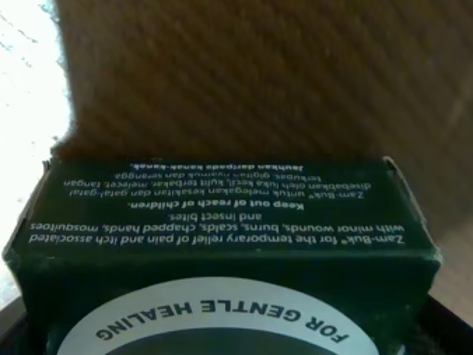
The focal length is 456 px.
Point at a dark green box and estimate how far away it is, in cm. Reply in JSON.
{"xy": [221, 236], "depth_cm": 6.6}
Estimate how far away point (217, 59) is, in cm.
7.4
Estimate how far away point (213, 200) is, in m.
0.073
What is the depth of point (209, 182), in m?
0.077
